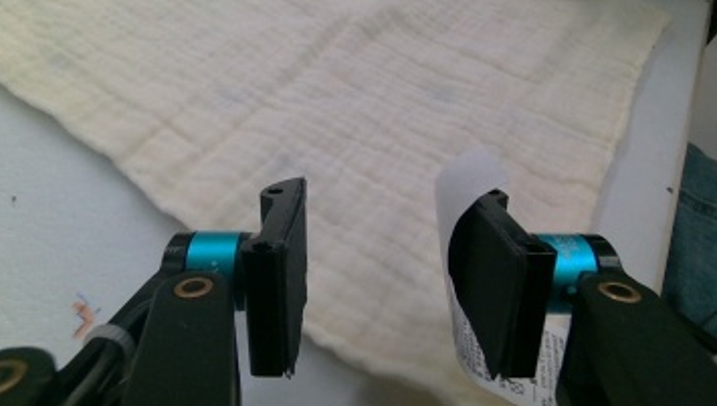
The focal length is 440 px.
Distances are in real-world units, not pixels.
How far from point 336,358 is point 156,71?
0.147 m

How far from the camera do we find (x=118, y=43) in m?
0.198

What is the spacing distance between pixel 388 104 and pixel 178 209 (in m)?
0.102

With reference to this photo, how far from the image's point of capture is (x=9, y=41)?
189 mm

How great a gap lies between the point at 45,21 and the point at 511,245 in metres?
0.235

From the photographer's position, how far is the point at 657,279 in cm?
16.6

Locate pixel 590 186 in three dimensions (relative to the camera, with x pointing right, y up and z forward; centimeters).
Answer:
(9.7, 0.7, 18.8)

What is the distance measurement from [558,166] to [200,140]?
150mm

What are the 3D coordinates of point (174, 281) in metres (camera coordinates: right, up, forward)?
(-0.030, -0.013, 0.070)

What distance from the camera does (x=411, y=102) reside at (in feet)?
0.663

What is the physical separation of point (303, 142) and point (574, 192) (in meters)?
0.113

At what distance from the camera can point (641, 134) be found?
21.3cm

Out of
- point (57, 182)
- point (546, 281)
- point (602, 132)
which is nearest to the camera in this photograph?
point (546, 281)

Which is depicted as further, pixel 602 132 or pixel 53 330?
pixel 602 132

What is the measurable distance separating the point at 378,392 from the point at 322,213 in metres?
0.063

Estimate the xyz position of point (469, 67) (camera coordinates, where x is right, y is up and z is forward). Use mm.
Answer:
(56, 69, 224)

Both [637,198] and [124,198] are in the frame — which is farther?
[637,198]

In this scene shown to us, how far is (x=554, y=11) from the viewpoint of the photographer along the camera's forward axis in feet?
0.884

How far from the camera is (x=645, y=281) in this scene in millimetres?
164

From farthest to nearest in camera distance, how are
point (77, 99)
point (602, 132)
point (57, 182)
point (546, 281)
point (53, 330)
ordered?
point (602, 132) > point (77, 99) > point (57, 182) > point (53, 330) > point (546, 281)

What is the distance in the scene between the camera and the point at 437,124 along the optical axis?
0.196 m

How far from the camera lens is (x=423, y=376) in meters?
0.132

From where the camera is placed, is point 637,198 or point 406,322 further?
point 637,198
